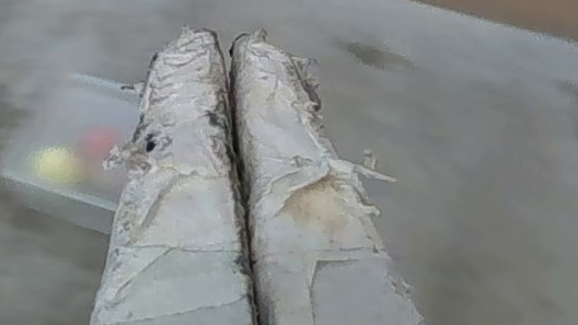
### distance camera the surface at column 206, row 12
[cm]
110 centimeters.

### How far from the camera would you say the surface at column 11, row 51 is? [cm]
101 centimeters.

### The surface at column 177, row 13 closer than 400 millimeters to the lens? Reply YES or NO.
NO.

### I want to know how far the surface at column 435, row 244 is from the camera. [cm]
87 centimeters.

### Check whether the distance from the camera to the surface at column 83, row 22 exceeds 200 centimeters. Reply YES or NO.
NO.

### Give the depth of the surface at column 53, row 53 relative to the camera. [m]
1.02 meters.

